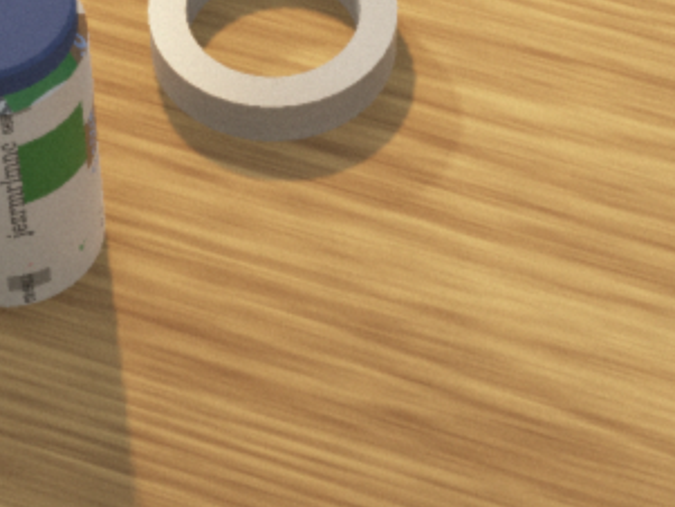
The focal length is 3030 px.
The range from the camera to the spot at (467, 427) is one hundred twenty-one centimetres.
The spot at (90, 227) and the spot at (467, 427) are seventeen centimetres apart.
The camera depth at the spot at (90, 227) is one hundred twenty-three centimetres.
Measured from the camera, the spot at (366, 102) is one hundred thirty centimetres away.
The spot at (294, 122) is at a depth of one hundred twenty-nine centimetres.
The spot at (481, 429) sits one hundred twenty-one centimetres from the camera.
Relative to the camera, the spot at (250, 292) sits at a depth of one hundred twenty-five centimetres.
Measured point to point, the spot at (294, 122) and the spot at (481, 429) are sixteen centimetres apart.
